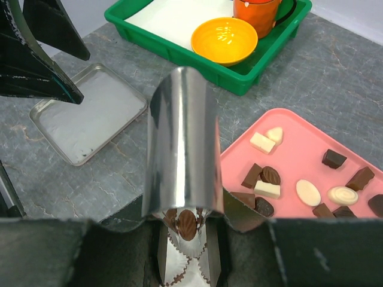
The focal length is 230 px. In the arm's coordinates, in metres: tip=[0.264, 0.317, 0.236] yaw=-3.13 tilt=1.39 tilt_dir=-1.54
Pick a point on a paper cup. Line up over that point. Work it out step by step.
Paper cup: at (187, 263)
Spot straight below the gripper: (187, 176)
Gap right in the image: about -0.022 m
Gap up in the image: about -0.041 m
Image right, in the arm's axes = (cos(yaw), sin(yaw)) = (cos(-3.13), sin(-3.13)) = (-1.000, -0.012)
Image up, in the arm's axes = (-sin(yaw), cos(yaw)) = (0.012, -1.000)
Move = gap right * image right + gap up * image up = -0.022 * (-1.000, -0.012) + (-0.041) * (0.012, -1.000) = (0.022, 0.041) m
New position = tip + move = (0.264, 0.317) + (0.022, 0.041) = (0.286, 0.358) m
Length of the move = sqrt(0.022^2 + 0.041^2) = 0.047 m
Lined up to begin with (within 0.02 m)? 0.047 >= 0.02, so no
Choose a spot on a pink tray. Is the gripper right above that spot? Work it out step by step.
Pink tray: at (293, 128)
Spot straight below the gripper: (187, 176)
Gap right in the image: about 0.156 m
Gap up in the image: about 0.162 m
Image right, in the arm's axes = (cos(yaw), sin(yaw)) = (cos(-3.13), sin(-3.13)) = (-1.000, -0.012)
Image up, in the arm's axes = (-sin(yaw), cos(yaw)) = (0.012, -1.000)
Move = gap right * image right + gap up * image up = 0.156 * (-1.000, -0.012) + 0.162 * (0.012, -1.000) = (-0.154, -0.164) m
New position = tip + move = (0.264, 0.317) + (-0.154, -0.164) = (0.110, 0.153) m
Length of the move = sqrt((-0.154)^2 + (-0.164)^2) = 0.225 m
Lined up (within 0.02 m)? 0.225 >= 0.02, so no
